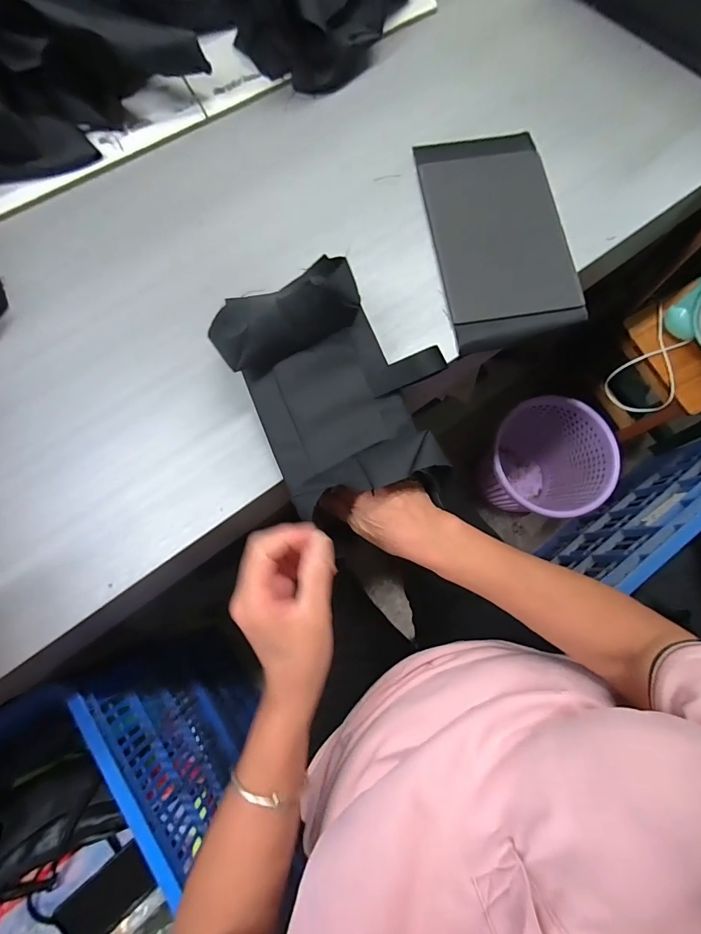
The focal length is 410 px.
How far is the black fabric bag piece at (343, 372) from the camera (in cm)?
40.4
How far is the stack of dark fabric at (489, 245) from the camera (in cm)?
49.3
